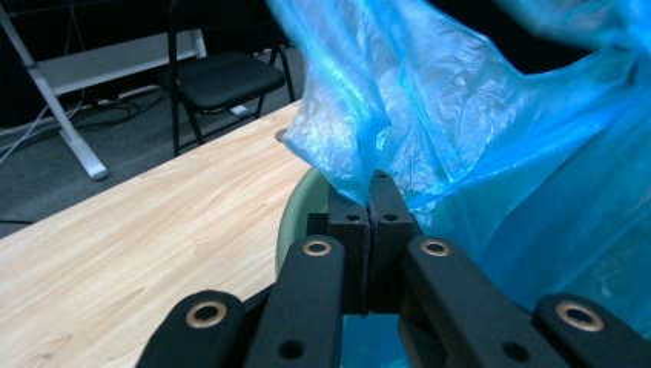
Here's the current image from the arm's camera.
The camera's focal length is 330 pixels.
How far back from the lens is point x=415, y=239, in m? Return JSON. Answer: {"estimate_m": 0.077}
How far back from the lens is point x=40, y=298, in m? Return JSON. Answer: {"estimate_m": 0.353}
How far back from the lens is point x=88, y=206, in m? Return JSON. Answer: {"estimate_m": 0.459}
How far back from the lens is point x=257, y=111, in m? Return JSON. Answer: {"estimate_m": 1.705}
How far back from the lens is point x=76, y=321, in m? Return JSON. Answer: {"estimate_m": 0.334}
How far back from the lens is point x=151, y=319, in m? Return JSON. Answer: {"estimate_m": 0.336}
